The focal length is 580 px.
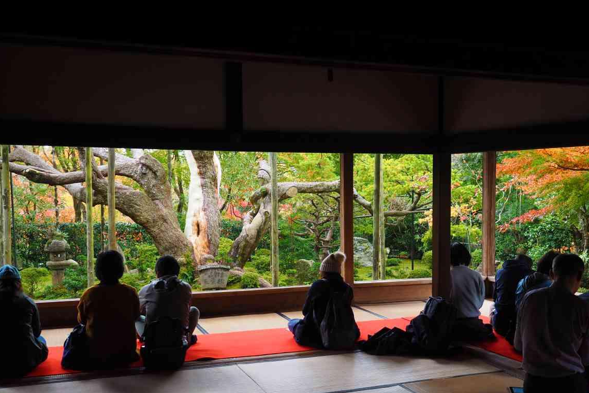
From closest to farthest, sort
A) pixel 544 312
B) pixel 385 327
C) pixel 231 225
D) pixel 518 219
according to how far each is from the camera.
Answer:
pixel 544 312
pixel 385 327
pixel 518 219
pixel 231 225

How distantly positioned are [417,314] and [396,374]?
259cm

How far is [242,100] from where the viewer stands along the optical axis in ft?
20.7

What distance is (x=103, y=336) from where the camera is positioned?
15.8ft

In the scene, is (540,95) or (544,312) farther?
(540,95)

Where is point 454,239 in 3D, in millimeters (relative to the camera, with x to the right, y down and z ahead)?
(3106, 835, 11193)

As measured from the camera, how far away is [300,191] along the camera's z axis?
11.2 metres

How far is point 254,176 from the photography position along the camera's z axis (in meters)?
11.5

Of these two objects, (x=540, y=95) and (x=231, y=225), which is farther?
(x=231, y=225)

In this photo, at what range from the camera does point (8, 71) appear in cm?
543

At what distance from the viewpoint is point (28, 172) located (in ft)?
33.3

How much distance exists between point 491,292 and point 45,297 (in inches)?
298

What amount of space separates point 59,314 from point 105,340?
2031mm

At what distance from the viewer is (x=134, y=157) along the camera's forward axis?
1104cm

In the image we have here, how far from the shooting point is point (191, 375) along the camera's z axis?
15.3 feet

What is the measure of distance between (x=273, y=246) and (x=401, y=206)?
317cm

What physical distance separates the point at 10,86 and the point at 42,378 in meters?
2.64

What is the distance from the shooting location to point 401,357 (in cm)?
518

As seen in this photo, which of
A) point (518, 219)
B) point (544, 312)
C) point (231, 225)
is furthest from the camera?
point (231, 225)

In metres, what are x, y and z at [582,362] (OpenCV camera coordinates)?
(1.71, 0.98, 3.37)

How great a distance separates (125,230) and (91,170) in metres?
1.92

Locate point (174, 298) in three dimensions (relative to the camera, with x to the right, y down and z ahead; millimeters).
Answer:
(-1052, 898, 5136)

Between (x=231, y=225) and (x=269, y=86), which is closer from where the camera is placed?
(x=269, y=86)
